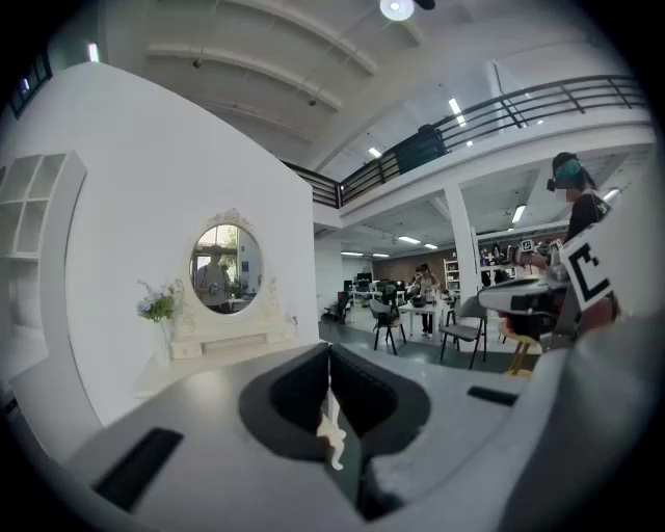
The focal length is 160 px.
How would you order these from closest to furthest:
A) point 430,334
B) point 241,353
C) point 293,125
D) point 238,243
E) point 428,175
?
point 241,353 < point 238,243 < point 428,175 < point 430,334 < point 293,125

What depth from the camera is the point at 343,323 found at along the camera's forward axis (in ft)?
13.007

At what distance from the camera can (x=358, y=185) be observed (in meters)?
3.240

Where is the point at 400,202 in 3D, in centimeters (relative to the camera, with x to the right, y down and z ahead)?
(115.5, -108.1, 242.1)

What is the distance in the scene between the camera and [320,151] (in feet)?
13.699

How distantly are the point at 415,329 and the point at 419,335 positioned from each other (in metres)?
0.424

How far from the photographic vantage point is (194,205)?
0.733 m

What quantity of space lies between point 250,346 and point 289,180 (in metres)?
1.300

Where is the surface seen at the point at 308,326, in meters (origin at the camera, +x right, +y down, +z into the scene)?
(-0.189, 0.480, 1.181)

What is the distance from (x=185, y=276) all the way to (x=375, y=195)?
296.7 cm

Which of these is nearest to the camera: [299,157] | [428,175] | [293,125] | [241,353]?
[241,353]

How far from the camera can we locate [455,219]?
1.787 metres

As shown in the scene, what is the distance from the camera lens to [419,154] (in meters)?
2.189

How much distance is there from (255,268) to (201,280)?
34.3 cm

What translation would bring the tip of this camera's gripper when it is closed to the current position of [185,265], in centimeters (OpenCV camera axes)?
(-82.3, -5.6, 57.6)

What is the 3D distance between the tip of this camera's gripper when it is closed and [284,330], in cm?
95.4

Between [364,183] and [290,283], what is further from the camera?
[364,183]

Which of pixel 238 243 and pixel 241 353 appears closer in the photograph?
pixel 241 353

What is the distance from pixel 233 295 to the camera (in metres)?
0.875

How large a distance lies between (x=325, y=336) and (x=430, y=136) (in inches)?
165.14

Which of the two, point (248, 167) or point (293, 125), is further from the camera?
point (293, 125)

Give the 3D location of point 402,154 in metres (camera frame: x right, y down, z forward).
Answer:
(1.322, -2.099, 2.435)

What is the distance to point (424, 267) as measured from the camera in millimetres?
3084

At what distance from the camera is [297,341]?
0.935 metres

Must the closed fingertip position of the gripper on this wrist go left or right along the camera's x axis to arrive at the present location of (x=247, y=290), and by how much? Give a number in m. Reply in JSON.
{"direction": "left", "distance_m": 0.552}

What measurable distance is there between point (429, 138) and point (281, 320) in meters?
3.390

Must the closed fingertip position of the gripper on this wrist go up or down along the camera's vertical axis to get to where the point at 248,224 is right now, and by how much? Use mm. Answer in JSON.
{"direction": "up", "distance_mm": 328}
